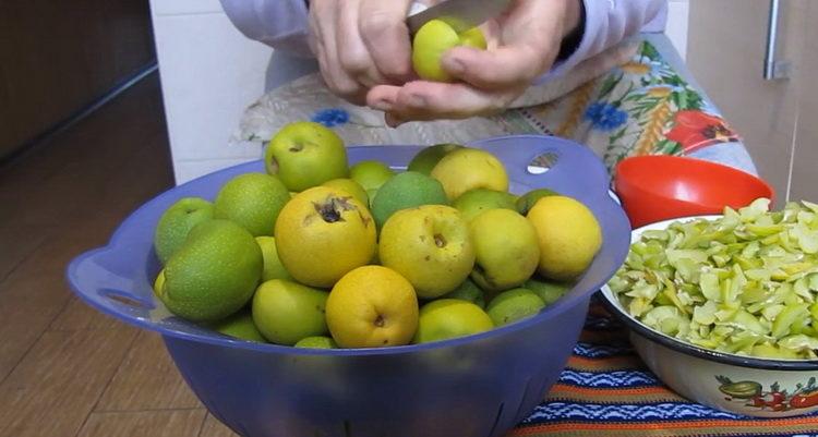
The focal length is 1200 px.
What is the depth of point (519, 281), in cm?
76.4
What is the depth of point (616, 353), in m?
0.89
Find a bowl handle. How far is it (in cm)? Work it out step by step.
Pixel: (550, 164)
Endpoints: (471, 144), (609, 180)
Span in the image = √((609 - 471)² + (180 - 144)²) = 143 px
True span ≈ 10.5 cm
Distance from the camera = focal length × true span / span in the image = 1200 × 10.5 / 143 = 88.1 cm
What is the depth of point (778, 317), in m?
0.82
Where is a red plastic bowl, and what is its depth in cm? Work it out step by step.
Pixel: (682, 187)
Endpoints: (614, 187), (771, 187)
Span in the image = 771 - 614 = 157 px
True span ≈ 13.8 cm
Distance from the camera = focal length × true span / span in the image = 1200 × 13.8 / 157 = 105.5 cm
